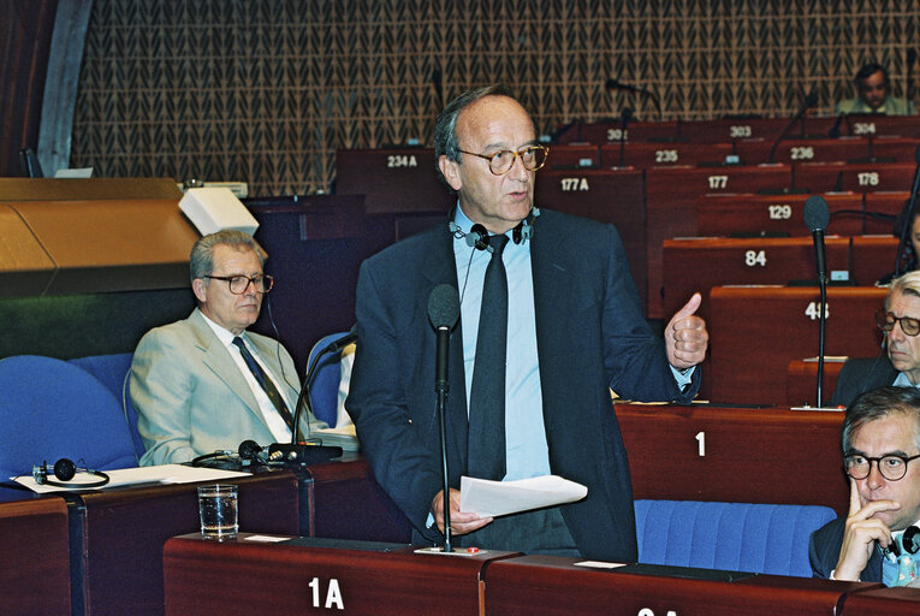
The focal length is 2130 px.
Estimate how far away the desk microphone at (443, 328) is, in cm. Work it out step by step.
Opposite edges: (443, 283), (443, 551)
Actual size across the line of sight: about 38.2 cm
Size in the image = 551 - 283 = 268 px
Distance = focal length * actual size / size in the image = 2130 * 38.2 / 268 = 303.6 cm
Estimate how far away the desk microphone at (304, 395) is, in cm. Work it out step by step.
Opposite edges: (350, 329), (287, 464)
Actual size across the line of sight: about 36.3 cm
Size in the image = sqrt((350 - 287)^2 + (464 - 329)^2) = 149 px
Distance = focal length * actual size / size in the image = 2130 * 36.3 / 149 = 518.9 cm
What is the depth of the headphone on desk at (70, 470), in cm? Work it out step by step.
Opposite edges: (32, 470), (110, 477)
Actual size across the line of sight: about 16.1 cm
Size in the image = sqrt((110 - 32)^2 + (477 - 470)^2) = 78 px
Distance = focal length * actual size / size in the image = 2130 * 16.1 / 78 = 439.7 cm
